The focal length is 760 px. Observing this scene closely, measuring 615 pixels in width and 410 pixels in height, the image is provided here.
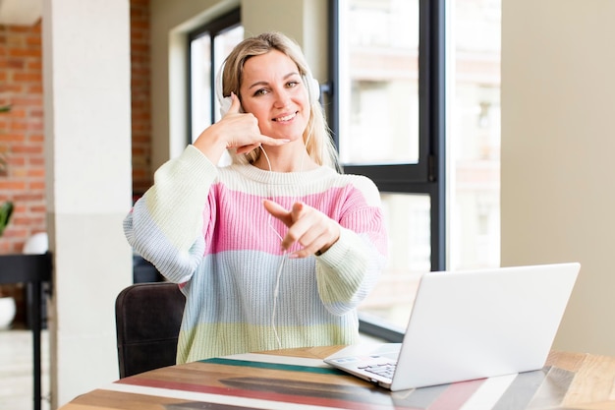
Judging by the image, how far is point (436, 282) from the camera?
1.07 metres

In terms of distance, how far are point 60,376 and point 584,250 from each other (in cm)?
190

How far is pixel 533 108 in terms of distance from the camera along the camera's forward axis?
7.02ft

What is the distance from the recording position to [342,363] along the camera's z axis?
130 centimetres

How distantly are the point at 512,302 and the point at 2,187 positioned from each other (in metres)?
5.08

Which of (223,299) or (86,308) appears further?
(86,308)

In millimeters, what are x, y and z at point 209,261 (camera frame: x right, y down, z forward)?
(-218, 125, 1688)

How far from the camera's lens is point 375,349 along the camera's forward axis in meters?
1.45

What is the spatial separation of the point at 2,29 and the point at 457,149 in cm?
409

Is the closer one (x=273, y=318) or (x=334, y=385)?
(x=334, y=385)

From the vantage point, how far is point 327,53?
11.6ft

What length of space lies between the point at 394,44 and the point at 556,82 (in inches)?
47.0

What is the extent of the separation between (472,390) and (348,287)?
0.33 m

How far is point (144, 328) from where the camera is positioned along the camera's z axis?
1.67 m

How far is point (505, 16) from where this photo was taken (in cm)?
224

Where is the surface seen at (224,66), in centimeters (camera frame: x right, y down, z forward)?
(-19, -33, 178)

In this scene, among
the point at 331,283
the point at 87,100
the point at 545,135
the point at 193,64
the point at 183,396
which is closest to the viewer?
the point at 183,396

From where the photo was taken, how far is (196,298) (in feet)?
5.45

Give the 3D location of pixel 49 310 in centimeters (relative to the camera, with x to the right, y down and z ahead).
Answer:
(-99, 40, 291)

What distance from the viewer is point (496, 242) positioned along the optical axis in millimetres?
2605

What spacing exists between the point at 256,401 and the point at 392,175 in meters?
2.00

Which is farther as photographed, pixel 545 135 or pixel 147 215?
pixel 545 135

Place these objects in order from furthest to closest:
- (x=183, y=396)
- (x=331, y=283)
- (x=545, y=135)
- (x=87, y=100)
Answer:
(x=87, y=100) > (x=545, y=135) > (x=331, y=283) > (x=183, y=396)
